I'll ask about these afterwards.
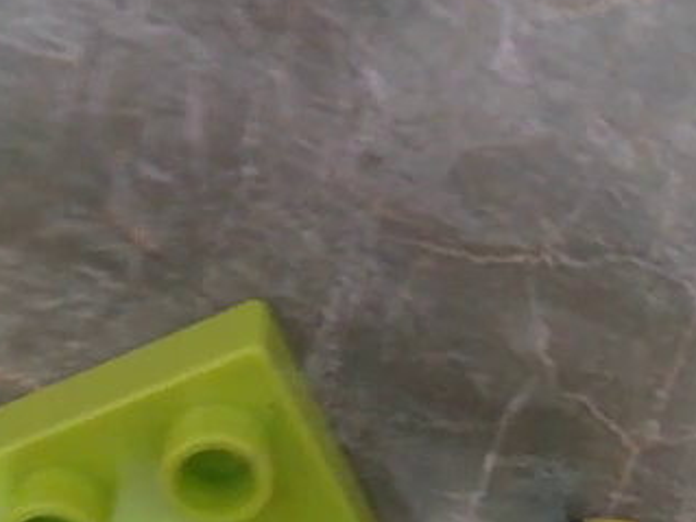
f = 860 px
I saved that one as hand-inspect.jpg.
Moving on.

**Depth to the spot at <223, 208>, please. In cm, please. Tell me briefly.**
Roughly 7.7 centimetres.

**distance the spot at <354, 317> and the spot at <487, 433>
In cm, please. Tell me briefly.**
Best guess: 1.9 centimetres.

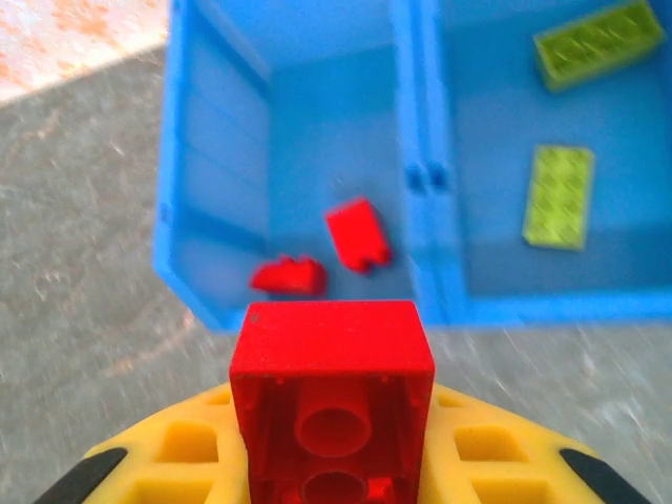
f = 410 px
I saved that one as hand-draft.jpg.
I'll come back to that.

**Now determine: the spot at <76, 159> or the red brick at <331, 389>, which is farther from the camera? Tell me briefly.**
The spot at <76, 159> is more distant.

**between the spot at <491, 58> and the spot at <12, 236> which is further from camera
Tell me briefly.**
The farther one is the spot at <12, 236>.

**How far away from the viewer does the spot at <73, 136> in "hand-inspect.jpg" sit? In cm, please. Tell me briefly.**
I'd estimate 7.3 centimetres.

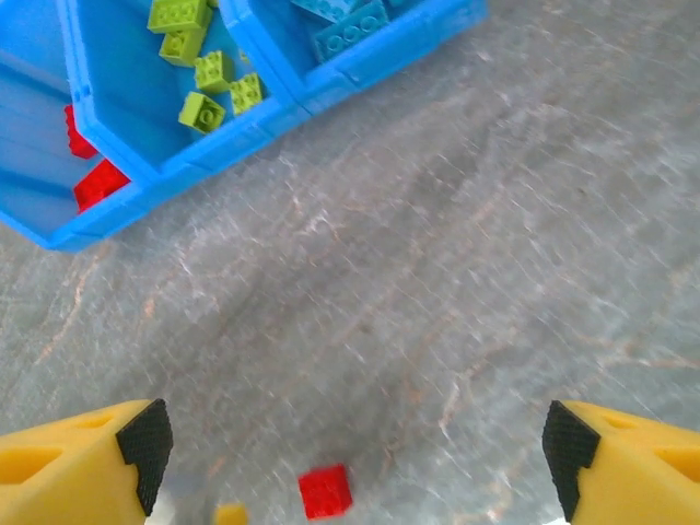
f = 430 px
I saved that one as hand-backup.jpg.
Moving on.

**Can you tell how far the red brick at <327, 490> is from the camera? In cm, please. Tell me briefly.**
31.6 centimetres or so.

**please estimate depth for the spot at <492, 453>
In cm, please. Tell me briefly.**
It's 29.4 centimetres away.

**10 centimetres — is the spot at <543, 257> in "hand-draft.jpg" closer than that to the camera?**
no

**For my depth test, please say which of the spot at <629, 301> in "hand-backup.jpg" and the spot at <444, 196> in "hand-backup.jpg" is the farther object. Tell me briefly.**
It would be the spot at <444, 196> in "hand-backup.jpg".

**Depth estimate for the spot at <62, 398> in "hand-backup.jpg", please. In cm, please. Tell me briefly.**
Around 46.9 centimetres.

